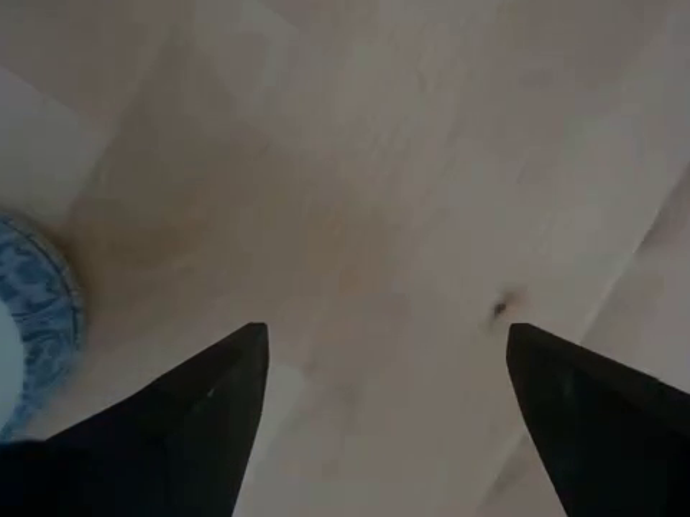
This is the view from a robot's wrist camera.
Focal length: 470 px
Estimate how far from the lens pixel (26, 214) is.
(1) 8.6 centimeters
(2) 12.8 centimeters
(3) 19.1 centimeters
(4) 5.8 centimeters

(2) 12.8 centimeters

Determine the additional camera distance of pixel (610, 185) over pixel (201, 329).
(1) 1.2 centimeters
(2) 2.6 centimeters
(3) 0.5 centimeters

(2) 2.6 centimeters

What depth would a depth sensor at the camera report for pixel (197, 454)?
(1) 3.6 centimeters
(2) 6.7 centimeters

(2) 6.7 centimeters

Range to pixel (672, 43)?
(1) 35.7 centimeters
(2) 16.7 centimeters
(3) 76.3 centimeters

(2) 16.7 centimeters

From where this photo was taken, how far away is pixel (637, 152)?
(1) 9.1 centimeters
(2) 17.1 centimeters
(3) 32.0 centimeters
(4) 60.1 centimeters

(2) 17.1 centimeters

